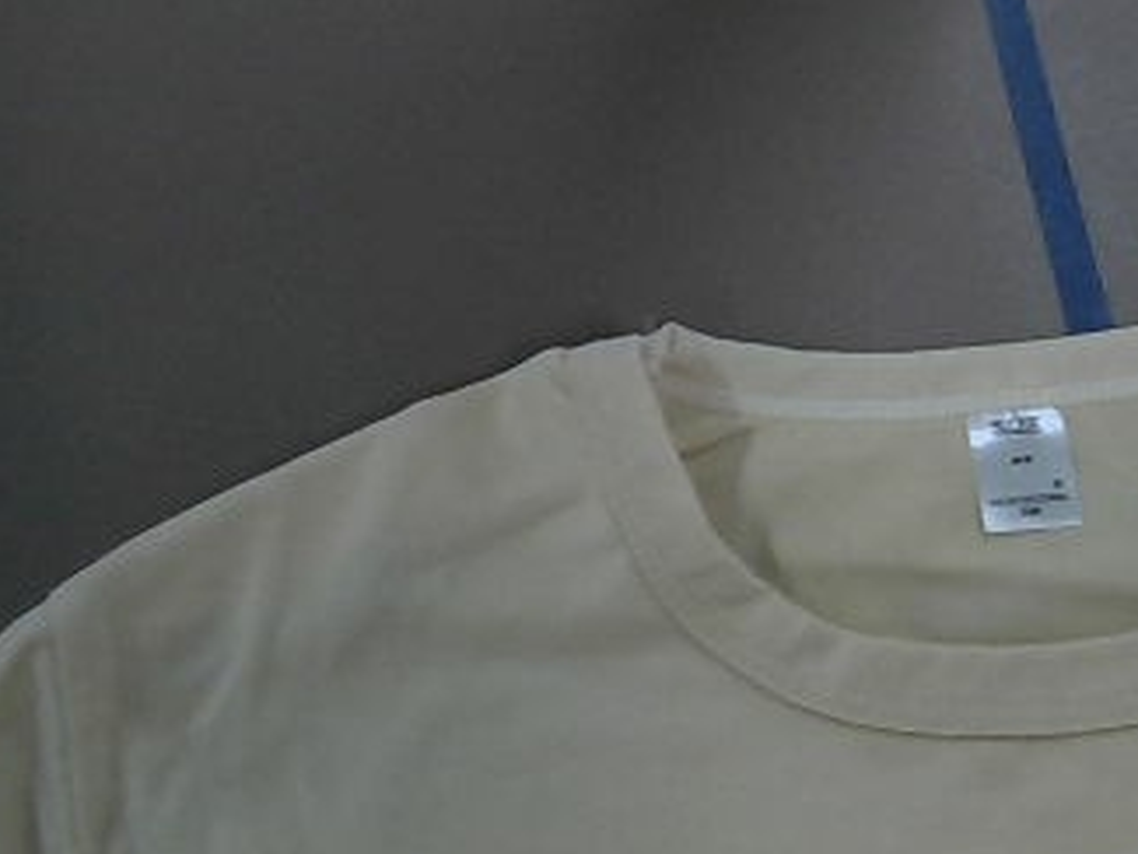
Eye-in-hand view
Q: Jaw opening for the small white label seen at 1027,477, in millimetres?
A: about 20 mm
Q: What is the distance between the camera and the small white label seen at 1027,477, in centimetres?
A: about 34.0 cm
